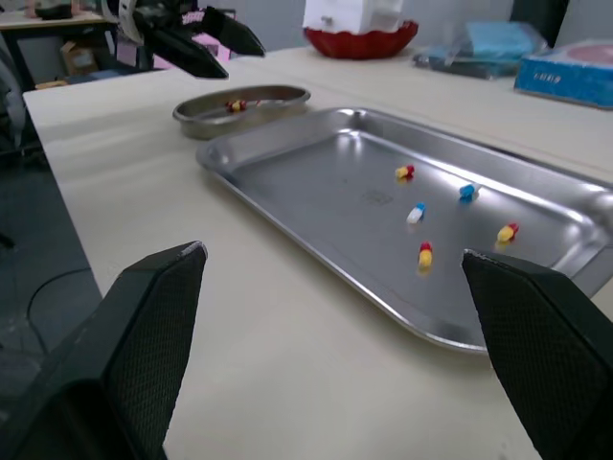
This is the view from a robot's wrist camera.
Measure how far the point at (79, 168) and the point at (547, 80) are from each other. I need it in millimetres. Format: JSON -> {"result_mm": 599}
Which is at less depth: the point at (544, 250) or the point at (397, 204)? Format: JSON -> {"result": "point at (544, 250)"}
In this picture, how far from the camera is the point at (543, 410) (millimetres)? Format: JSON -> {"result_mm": 69}
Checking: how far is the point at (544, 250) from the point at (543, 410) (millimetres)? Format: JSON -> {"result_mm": 204}
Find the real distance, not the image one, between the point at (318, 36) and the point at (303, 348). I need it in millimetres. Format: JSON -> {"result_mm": 732}
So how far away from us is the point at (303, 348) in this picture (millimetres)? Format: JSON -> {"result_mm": 185}
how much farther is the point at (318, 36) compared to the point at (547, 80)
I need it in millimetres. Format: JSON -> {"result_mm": 244}
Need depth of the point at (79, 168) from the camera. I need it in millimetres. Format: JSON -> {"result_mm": 379}
